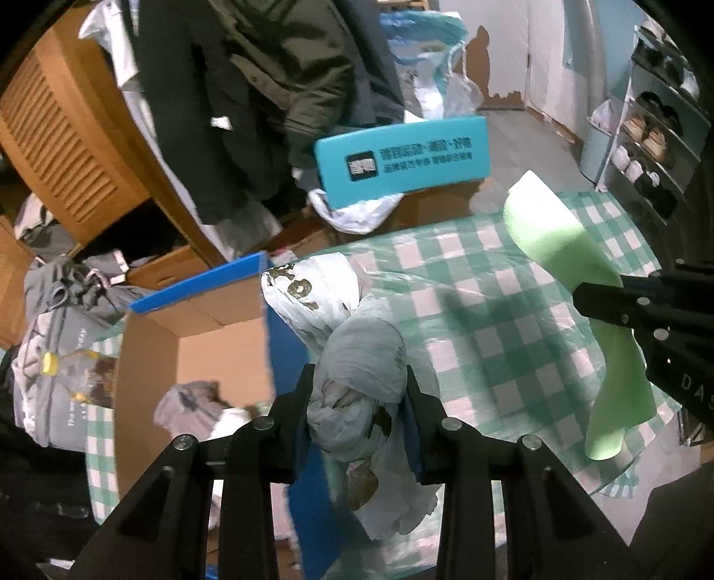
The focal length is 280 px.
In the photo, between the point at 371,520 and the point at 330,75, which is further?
the point at 330,75

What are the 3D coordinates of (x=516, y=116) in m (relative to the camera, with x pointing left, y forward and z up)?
(-0.994, 1.187, 1.143)

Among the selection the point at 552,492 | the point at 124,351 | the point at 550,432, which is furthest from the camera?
the point at 124,351

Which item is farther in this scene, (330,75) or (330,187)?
(330,187)

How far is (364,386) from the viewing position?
85mm

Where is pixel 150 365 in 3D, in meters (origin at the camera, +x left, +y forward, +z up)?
(0.276, 0.284, -0.087)

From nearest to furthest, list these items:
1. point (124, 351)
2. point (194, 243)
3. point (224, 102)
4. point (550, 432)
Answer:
point (550, 432) → point (124, 351) → point (224, 102) → point (194, 243)

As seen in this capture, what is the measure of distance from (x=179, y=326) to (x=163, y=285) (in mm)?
628

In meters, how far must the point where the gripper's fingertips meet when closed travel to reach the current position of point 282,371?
0.10

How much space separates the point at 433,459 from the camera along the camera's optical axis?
6.5 centimetres

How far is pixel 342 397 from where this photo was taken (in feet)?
0.28

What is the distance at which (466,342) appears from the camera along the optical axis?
0.960 feet

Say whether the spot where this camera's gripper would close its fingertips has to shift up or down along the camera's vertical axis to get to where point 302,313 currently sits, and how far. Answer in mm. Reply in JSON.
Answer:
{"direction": "up", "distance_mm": 30}

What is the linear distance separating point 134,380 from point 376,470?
0.33 meters

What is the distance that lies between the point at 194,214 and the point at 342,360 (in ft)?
2.22

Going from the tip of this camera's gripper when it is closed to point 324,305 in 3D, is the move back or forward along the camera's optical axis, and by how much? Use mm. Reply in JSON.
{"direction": "back", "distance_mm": 29}

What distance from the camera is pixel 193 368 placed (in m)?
0.33

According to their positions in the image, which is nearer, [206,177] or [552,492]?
[552,492]

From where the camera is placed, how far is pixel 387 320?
10.1 centimetres

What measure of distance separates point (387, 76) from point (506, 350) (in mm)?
460

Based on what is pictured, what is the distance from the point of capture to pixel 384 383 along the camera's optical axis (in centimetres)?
8.7

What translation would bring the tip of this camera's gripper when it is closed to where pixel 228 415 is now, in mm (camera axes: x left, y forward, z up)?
(126, 103, -79)

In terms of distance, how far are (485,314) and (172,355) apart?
1.430 ft

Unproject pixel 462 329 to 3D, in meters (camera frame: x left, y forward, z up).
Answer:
(-0.124, 0.301, -0.033)

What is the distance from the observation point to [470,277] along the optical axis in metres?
0.33

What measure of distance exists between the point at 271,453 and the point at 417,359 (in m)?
0.08

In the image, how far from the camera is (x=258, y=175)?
48.3cm
